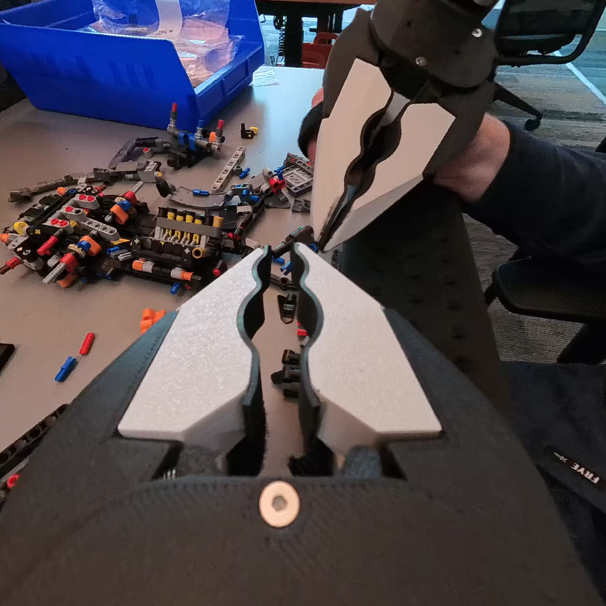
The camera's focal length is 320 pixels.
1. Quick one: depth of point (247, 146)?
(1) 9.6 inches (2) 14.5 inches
(2)
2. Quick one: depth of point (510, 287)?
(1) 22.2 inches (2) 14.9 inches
(2)
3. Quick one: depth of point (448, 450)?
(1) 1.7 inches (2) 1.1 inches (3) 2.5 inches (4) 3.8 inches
(3)
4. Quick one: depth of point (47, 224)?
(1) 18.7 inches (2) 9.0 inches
(2)
